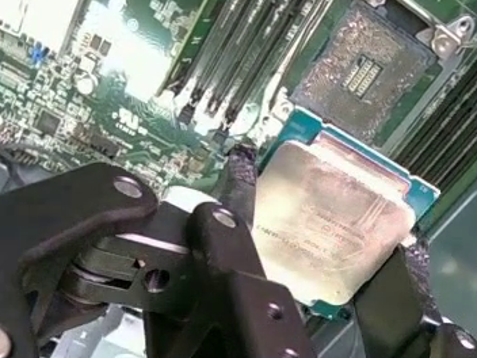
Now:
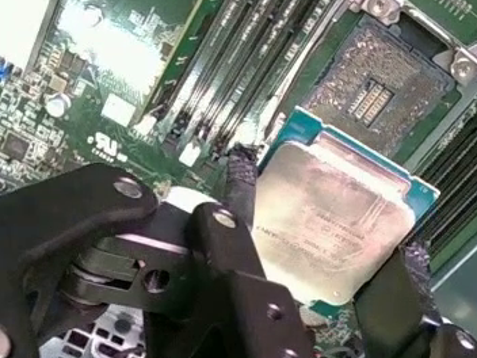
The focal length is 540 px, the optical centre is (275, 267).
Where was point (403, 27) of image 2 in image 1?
[388, 9]
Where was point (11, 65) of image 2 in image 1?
[46, 49]
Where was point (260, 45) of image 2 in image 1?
[264, 27]
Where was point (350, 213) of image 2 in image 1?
moved
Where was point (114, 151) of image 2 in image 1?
[135, 124]
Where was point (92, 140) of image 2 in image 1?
[116, 115]
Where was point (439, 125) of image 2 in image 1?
[424, 95]
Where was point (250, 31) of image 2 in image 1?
[255, 15]
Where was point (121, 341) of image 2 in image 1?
hidden
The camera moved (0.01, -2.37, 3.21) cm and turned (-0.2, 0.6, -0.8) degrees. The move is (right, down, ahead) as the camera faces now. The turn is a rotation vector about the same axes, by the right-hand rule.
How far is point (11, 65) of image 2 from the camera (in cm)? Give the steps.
Same point in image 1: (46, 49)
Lens distortion: small
Without the rotation = (46, 49) rotated by (0.2, -0.6, 0.8) degrees = (42, 43)
Parallax in x = 42 - 11 = 31 px
Pixels from centre = 42 - 275 = -233 px
Depth = (focal length · move right - pixels from centre · move ahead) / parallax = (540 · 0.01 - (-233) · 3.21) / 31 = (5.4 - (-747.93)) / 31 = 753.33 / 31 = 24.3 cm
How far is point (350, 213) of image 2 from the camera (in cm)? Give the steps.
Same point in image 1: it moved, so can't triangulate
Depth ≈ 14.1 cm
